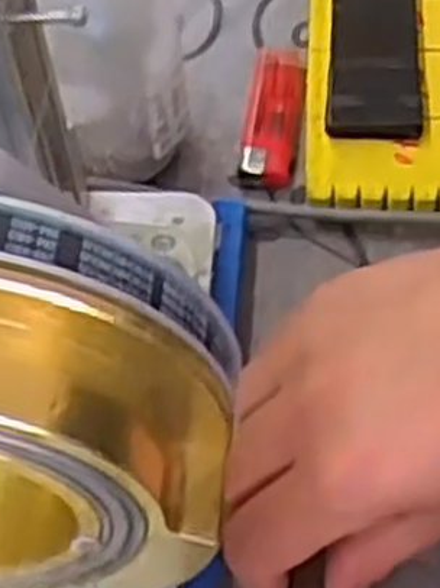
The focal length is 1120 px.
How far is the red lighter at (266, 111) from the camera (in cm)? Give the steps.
Opposite edges: (286, 48), (262, 188)
True span ≈ 6.3 cm
Span in pixels = √((286 − 262)² + (188 − 48)²) = 142 px
Depth = focal length × true span ÷ span in pixels = 1120 × 6.3 ÷ 142 = 49.7 cm
